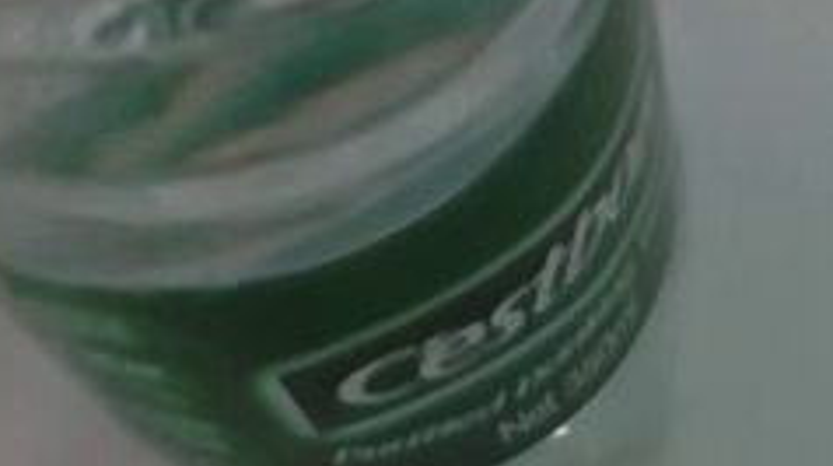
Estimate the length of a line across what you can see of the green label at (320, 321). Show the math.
Real size ≈ 5.1 cm
Edge pixels: (118, 412), (678, 163)
Size in the image = √((678 − 118)² + (412 − 163)²) = 613 px
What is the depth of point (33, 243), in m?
0.14
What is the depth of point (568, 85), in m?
0.14
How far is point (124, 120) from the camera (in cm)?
12.3
